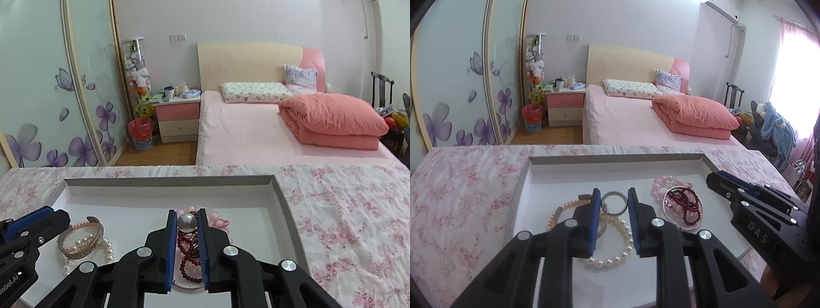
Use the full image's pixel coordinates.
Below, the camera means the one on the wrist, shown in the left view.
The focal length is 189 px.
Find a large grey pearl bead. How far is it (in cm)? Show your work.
Pixel: (186, 222)
Edge pixels: (187, 212), (187, 233)
Apparent size = 233 - 212 = 21 px
Real size ≈ 1.4 cm
Distance from the camera = focal length · real size / apparent size = 189 · 1.4 / 21 = 12.6 cm
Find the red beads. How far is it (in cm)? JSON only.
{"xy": [188, 259], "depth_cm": 16.5}
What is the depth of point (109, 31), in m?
1.510
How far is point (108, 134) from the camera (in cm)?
169.7
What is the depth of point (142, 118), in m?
1.967
